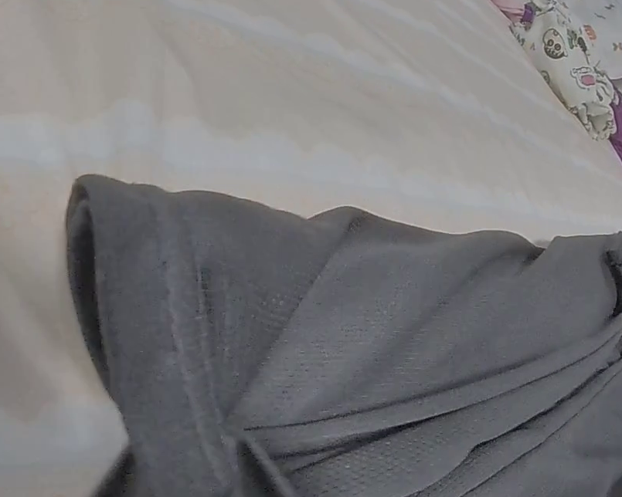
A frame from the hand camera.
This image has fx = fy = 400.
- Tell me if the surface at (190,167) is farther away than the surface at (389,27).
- no
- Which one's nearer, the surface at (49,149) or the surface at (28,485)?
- the surface at (28,485)
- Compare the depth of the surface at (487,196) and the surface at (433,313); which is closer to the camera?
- the surface at (433,313)
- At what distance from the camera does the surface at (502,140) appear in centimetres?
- 28 centimetres
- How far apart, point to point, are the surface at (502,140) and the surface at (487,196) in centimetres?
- 9 centimetres
